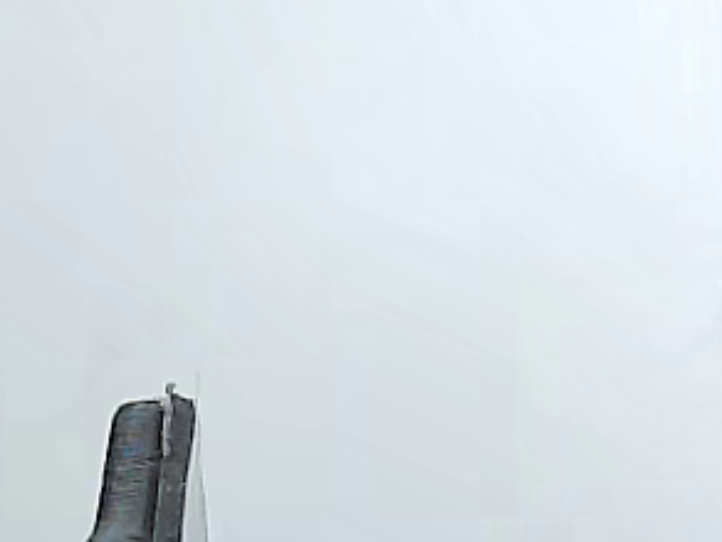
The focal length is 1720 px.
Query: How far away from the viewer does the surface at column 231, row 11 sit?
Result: 270 mm
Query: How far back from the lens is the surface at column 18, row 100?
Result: 267 mm
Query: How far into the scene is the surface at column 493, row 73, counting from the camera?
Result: 270 mm
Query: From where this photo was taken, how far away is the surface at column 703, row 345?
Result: 264 mm
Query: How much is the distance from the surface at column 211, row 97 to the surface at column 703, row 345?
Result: 87 mm
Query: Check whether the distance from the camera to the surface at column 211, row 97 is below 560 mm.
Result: yes
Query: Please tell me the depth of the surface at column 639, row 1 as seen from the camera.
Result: 273 mm
